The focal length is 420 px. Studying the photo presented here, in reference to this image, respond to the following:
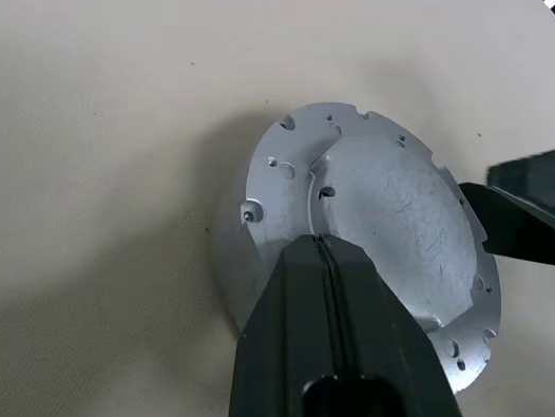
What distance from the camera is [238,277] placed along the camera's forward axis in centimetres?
10.8

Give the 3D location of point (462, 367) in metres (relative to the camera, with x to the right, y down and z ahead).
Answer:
(0.053, 0.046, 0.116)

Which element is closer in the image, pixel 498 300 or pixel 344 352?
pixel 344 352

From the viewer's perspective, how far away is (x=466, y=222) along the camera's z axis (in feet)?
0.46

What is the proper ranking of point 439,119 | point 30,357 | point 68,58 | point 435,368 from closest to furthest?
point 435,368 → point 30,357 → point 68,58 → point 439,119

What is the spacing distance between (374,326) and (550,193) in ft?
0.30

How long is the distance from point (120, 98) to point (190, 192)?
0.04 meters

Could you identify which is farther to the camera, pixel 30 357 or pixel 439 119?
pixel 439 119

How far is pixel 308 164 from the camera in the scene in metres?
0.12

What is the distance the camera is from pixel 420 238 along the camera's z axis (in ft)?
0.41

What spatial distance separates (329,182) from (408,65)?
0.16 metres

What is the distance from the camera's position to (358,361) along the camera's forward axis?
0.06 m

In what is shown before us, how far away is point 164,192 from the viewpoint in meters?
0.13

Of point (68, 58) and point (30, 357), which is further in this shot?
point (68, 58)

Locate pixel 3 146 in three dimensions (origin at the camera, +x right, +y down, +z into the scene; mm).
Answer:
(-72, -16, 108)

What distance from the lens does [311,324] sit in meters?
0.06

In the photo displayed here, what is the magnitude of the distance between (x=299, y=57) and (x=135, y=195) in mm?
107

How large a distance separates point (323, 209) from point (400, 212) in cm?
2.8

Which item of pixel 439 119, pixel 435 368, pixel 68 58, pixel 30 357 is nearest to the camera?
pixel 435 368

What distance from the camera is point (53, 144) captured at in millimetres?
115

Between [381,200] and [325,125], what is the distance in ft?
0.10

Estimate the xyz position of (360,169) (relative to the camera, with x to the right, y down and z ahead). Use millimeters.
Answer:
(24, -12, 123)

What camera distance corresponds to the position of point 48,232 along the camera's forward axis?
0.349 ft
